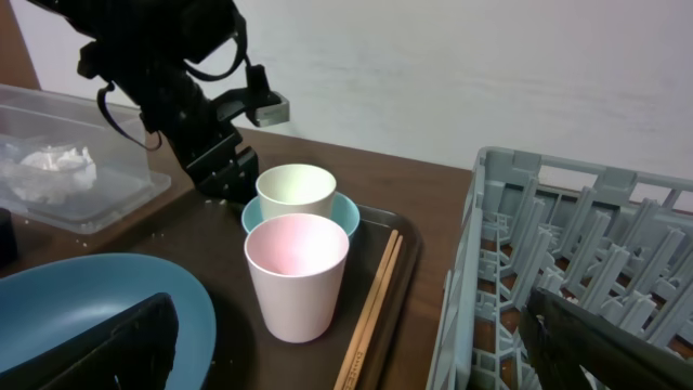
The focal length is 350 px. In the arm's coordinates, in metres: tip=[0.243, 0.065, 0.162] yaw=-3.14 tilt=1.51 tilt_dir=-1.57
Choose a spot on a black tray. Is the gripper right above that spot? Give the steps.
Black tray: pixel (258, 362)
Going straight down, the gripper lands: below the image
Offset right in the image ~ -0.060 m
Offset up in the image ~ 0.107 m
Image right, in the arm's axes = (cos(yaw), sin(yaw)) = (cos(-3.14), sin(-3.14)) = (-1.000, -0.002)
Image up, in the arm's axes = (-sin(yaw), cos(yaw)) = (0.002, -1.000)
Move = offset right * image right + offset up * image up = -0.060 * (-1.000, -0.002) + 0.107 * (0.002, -1.000) = (0.060, -0.107) m
Target = tip + move = (0.243, 0.065) + (0.060, -0.107) = (0.303, -0.042) m
Length of the move = sqrt(0.060**2 + (-0.107)**2) = 0.123 m
Lined up (within 0.02 m)? 0.123 >= 0.02, so no
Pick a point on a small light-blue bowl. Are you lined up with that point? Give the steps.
Small light-blue bowl: pixel (344, 210)
Going straight down, the gripper lands: below the image
Offset right in the image ~ 0.002 m
Offset up in the image ~ 0.259 m
Image right, in the arm's axes = (cos(yaw), sin(yaw)) = (cos(-3.14), sin(-3.14)) = (-1.000, -0.002)
Image up, in the arm's axes = (-sin(yaw), cos(yaw)) = (0.002, -1.000)
Move = offset right * image right + offset up * image up = 0.002 * (-1.000, -0.002) + 0.259 * (0.002, -1.000) = (-0.001, -0.259) m
Target = tip + move = (0.243, 0.065) + (-0.001, -0.259) = (0.242, -0.194) m
Length of the move = sqrt((-0.001)**2 + (-0.259)**2) = 0.259 m
Lined up (within 0.02 m)? 0.259 >= 0.02, so no
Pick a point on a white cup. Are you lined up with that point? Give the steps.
White cup: pixel (297, 244)
Going straight down, the gripper lands: below the image
Offset right in the image ~ -0.037 m
Offset up in the image ~ 0.171 m
Image right, in the arm's axes = (cos(yaw), sin(yaw)) = (cos(-3.14), sin(-3.14)) = (-1.000, -0.002)
Image up, in the arm's axes = (-sin(yaw), cos(yaw)) = (0.002, -1.000)
Move = offset right * image right + offset up * image up = -0.037 * (-1.000, -0.002) + 0.171 * (0.002, -1.000) = (0.037, -0.171) m
Target = tip + move = (0.243, 0.065) + (0.037, -0.171) = (0.280, -0.106) m
Length of the move = sqrt(0.037**2 + (-0.171)**2) = 0.175 m
Lined up (within 0.02 m)? 0.175 >= 0.02, so no
